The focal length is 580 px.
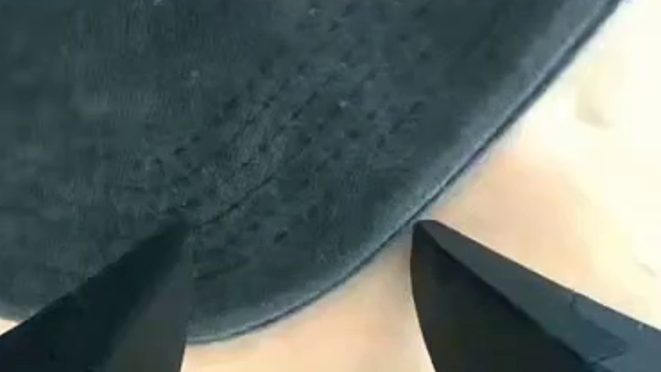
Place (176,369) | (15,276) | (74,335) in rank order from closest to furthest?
(74,335) < (176,369) < (15,276)

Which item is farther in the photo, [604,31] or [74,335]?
[604,31]

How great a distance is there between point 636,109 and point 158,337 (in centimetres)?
8.2

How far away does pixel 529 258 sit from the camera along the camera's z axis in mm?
105

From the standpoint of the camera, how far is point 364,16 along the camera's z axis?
106mm

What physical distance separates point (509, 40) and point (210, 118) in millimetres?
55

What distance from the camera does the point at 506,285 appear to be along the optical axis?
8.3 centimetres

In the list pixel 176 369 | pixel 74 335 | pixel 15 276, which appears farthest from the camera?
pixel 15 276

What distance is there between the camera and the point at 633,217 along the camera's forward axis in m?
0.10

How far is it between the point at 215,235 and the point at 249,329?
19mm

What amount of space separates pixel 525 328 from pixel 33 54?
0.10 metres

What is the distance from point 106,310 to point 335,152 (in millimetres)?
52

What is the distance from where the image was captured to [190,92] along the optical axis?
4.26 inches

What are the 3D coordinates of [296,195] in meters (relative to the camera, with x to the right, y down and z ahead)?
(-0.007, 0.002, 0.108)

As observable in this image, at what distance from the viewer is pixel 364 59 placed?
0.350 feet

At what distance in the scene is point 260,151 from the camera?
0.355 ft

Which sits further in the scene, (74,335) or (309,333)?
(309,333)

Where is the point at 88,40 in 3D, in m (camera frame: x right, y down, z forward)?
(-0.047, -0.028, 0.108)

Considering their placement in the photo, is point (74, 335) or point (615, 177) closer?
point (74, 335)

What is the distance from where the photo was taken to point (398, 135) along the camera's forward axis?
0.349 ft

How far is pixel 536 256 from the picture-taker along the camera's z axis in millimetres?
105

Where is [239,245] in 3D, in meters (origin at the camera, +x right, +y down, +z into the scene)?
(-0.017, 0.011, 0.109)

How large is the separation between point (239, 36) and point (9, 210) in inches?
2.29
